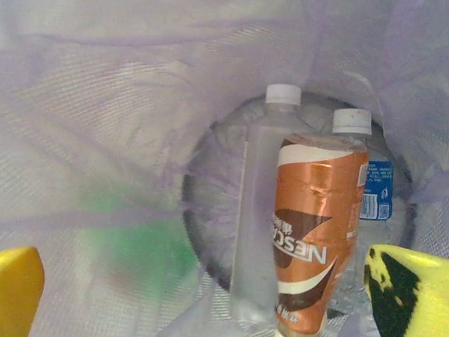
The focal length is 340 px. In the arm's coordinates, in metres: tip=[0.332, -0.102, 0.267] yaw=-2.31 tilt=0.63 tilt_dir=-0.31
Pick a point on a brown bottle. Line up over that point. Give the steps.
Brown bottle: pixel (316, 230)
Where the gripper would land: (270, 203)
Gap right in the picture ≈ 0.033 m
Gap up in the picture ≈ -0.011 m
Picture right, in the arm's axes = (cos(yaw), sin(yaw)) = (cos(-2.31), sin(-2.31)) = (-0.674, -0.739)
Picture up, in the arm's axes = (-sin(yaw), cos(yaw)) = (0.739, -0.674)
Move = gap right × picture right + gap up × picture up = 0.033 × (-0.674, -0.739) + (-0.011) × (0.739, -0.674) = (-0.030, -0.017) m
New position = tip + move = (0.332, -0.102) + (-0.030, -0.017) = (0.302, -0.119) m
Distance to move = √((-0.030)² + (-0.017)²) = 0.034 m
Lined up before moving (within 0.02 m)? 0.034 ≥ 0.02, so no
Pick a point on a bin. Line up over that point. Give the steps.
Bin: pixel (98, 102)
Where the gripper would land: (270, 203)
Gap right in the picture ≈ -0.078 m
Gap up in the picture ≈ 0.064 m
Picture right, in the arm's axes = (cos(yaw), sin(yaw)) = (cos(-2.31), sin(-2.31)) = (-0.674, -0.739)
Picture up, in the arm's axes = (-sin(yaw), cos(yaw)) = (0.739, -0.674)
Move = gap right × picture right + gap up × picture up = -0.078 × (-0.674, -0.739) + 0.064 × (0.739, -0.674) = (0.100, 0.015) m
New position = tip + move = (0.332, -0.102) + (0.100, 0.015) = (0.432, -0.087) m
Distance to move = √(0.100² + 0.015²) = 0.101 m
Lined up before moving (within 0.02 m)? 0.101 ≥ 0.02, so no
